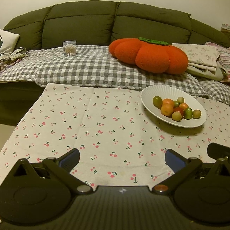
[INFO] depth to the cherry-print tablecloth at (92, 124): 329 mm
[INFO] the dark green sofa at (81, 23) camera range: 784 mm
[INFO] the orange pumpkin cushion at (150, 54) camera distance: 427 mm
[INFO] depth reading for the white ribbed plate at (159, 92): 428 mm
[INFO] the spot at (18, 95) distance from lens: 502 mm
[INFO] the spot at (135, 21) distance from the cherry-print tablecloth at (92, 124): 870 mm
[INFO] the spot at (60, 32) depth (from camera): 807 mm
